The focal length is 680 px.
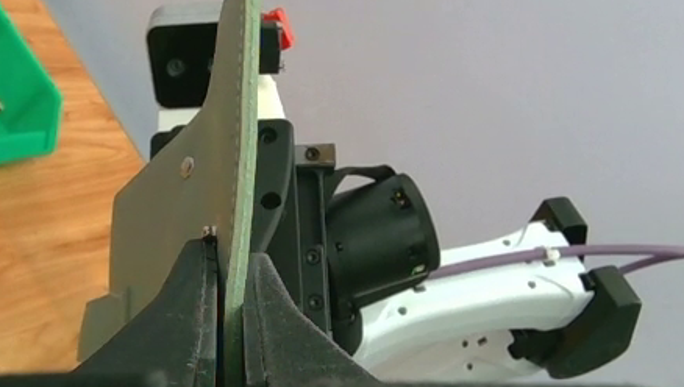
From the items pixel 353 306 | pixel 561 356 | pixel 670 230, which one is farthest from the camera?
pixel 670 230

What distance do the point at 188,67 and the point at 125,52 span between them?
771 mm

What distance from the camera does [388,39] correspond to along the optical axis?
0.89 meters

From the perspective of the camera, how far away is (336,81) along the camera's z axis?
2.996ft

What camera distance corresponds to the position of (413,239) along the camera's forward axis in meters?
0.35

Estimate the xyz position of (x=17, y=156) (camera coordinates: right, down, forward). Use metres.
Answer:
(-0.335, -0.038, 0.655)

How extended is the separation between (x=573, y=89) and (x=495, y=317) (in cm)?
46.3

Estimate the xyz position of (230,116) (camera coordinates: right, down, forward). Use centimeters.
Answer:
(-2.4, -1.7, 14.2)

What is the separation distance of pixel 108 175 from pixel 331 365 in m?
0.79

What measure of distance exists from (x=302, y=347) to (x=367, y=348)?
1.068 ft

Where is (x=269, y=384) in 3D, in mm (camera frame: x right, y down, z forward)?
(-8, 21, 74)

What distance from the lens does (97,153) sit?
830 millimetres

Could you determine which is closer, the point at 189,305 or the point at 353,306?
the point at 189,305

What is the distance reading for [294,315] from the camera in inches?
4.06

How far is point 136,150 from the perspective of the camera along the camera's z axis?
0.99 meters

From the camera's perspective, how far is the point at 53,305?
0.62 meters

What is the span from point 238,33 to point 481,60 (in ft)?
2.45

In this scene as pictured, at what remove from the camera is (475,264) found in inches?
17.85

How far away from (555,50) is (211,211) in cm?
76.3

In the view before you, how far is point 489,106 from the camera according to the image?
2.838ft

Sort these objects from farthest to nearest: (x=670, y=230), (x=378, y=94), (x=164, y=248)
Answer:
1. (x=378, y=94)
2. (x=670, y=230)
3. (x=164, y=248)

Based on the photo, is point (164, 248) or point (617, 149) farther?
point (617, 149)

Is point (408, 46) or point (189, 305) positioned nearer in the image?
point (189, 305)
